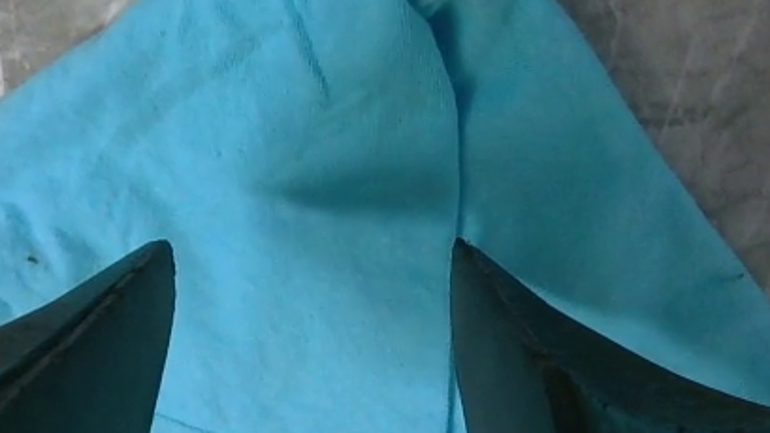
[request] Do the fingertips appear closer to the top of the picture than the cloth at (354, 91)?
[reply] No.
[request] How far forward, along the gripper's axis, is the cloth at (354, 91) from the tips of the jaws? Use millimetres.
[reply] Roughly 20 millimetres.
